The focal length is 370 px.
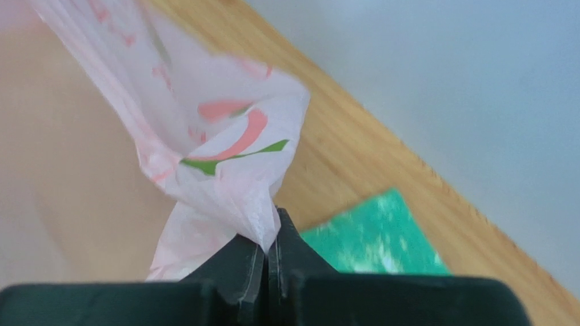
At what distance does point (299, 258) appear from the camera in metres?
0.091

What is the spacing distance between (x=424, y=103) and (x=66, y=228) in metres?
0.481

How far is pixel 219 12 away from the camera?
59.9cm

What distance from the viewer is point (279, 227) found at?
116 millimetres

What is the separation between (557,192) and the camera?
1.535 feet

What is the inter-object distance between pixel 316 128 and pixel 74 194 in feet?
1.131

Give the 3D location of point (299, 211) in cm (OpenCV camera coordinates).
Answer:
(1.2, 6.8, 51.5)

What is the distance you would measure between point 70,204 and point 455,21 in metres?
0.485

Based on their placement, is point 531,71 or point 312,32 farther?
point 312,32

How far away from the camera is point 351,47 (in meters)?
0.530

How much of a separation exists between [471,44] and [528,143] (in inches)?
5.53

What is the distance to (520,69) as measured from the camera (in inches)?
15.43

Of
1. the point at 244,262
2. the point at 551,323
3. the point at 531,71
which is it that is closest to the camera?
the point at 244,262

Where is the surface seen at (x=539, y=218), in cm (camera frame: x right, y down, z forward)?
(33.5, 7.5, 51.2)

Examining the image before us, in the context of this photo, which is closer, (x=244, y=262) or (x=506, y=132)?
(x=244, y=262)

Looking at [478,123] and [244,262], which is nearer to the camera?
[244,262]

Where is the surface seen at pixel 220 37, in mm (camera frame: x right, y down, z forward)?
(-112, -199, 583)

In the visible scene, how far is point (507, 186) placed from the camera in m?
0.513

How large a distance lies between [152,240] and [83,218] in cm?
8.6

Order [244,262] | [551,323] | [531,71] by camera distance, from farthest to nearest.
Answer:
[551,323], [531,71], [244,262]

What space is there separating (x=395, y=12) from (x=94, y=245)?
45.3cm

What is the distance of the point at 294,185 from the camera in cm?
52.6

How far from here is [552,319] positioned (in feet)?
1.795
